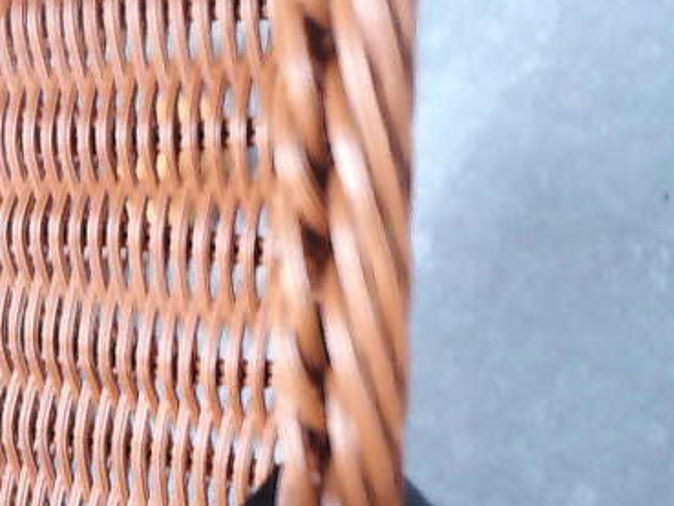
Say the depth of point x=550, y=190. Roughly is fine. 47 cm.
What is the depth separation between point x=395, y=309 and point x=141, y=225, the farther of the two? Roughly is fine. 10 cm.
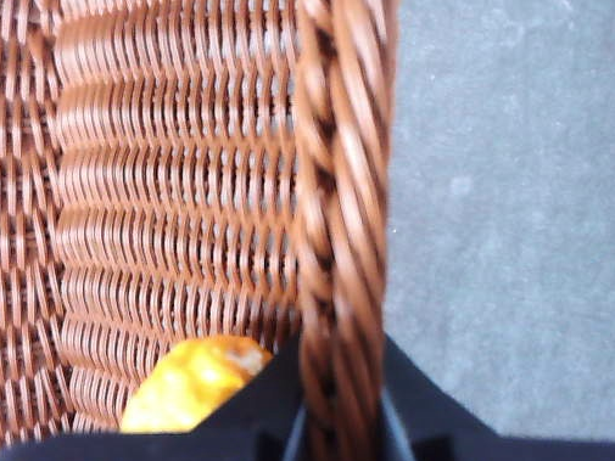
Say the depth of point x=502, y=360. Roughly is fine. 25 cm.
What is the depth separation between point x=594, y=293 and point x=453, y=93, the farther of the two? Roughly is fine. 5 cm.
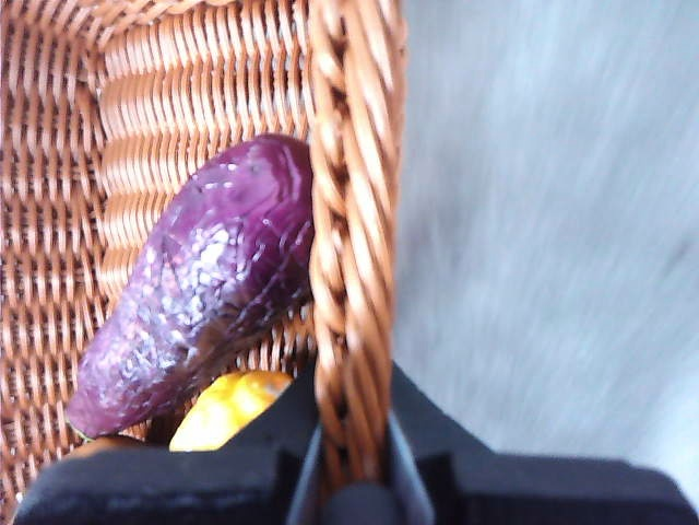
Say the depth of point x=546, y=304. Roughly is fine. 20 cm.
